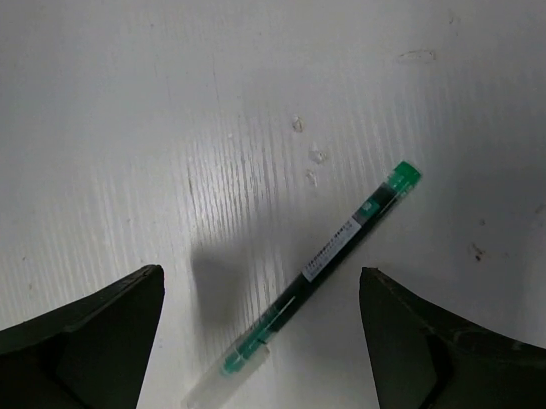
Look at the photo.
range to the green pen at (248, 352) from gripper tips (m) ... 0.045
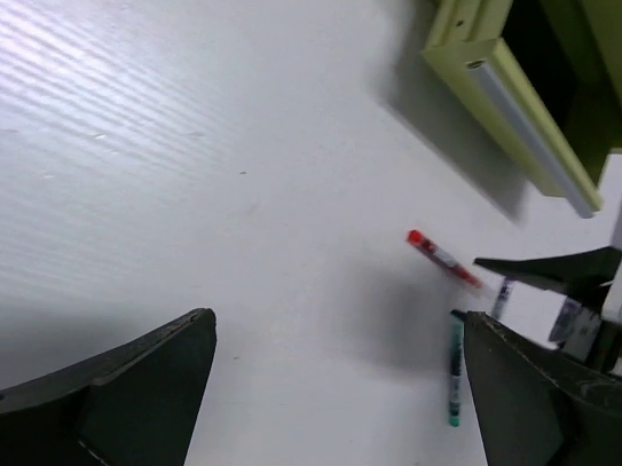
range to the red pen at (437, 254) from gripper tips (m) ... 0.238
